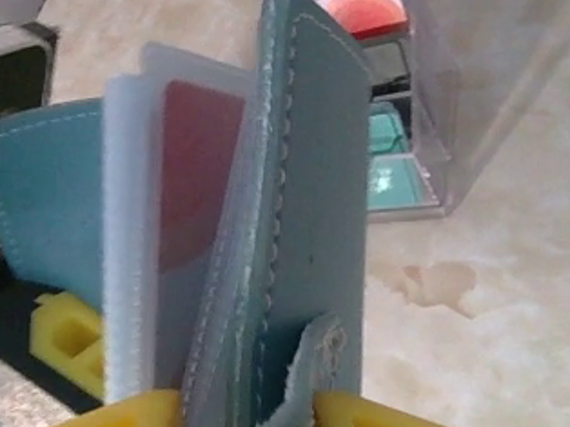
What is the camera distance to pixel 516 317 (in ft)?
1.16

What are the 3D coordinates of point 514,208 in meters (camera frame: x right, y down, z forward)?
(0.117, -0.003, 0.373)

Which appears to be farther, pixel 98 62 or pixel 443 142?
pixel 98 62

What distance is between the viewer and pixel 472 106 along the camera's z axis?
1.334 ft

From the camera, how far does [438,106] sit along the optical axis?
0.39m

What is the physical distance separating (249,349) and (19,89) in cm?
9.8

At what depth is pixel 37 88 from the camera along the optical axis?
0.17 metres

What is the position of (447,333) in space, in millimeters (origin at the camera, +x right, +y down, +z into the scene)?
(81, 59, 369)

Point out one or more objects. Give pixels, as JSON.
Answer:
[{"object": "red circle", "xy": [195, 168]}, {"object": "clear plastic box", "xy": [396, 104]}]

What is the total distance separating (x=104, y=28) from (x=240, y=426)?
598 mm

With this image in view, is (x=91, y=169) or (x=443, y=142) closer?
(x=91, y=169)

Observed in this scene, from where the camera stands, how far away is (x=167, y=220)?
0.348ft

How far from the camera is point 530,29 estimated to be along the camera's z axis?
0.40m

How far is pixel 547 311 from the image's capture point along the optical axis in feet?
1.14

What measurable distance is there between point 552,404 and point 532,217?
0.295ft

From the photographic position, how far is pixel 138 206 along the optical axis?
0.340 feet

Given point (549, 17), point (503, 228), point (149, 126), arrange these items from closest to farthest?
point (149, 126) < point (503, 228) < point (549, 17)

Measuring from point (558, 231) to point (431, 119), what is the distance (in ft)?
0.28
